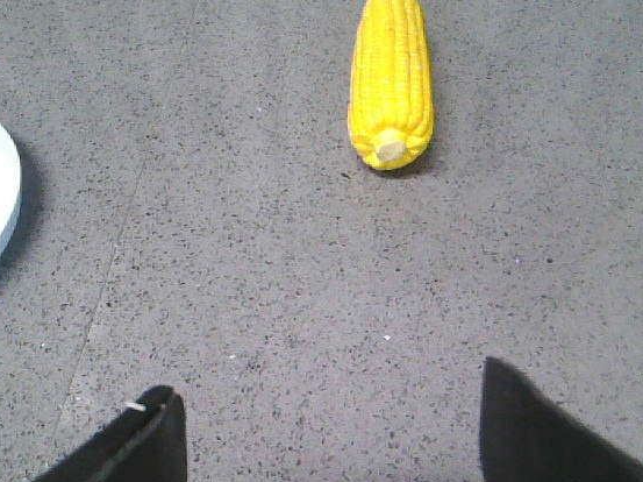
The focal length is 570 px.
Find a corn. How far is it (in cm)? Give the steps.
Location: (390, 113)
Endpoints: (351, 84), (430, 84)
Apparent size = 430 - 351 = 79 px
Real size: about 4.6 cm
Depth = focal length * real size / apparent size = 570 * 4.6 / 79 = 33.2 cm
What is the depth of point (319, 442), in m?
0.26
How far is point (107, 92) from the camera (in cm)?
38.8
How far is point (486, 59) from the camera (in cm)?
41.2
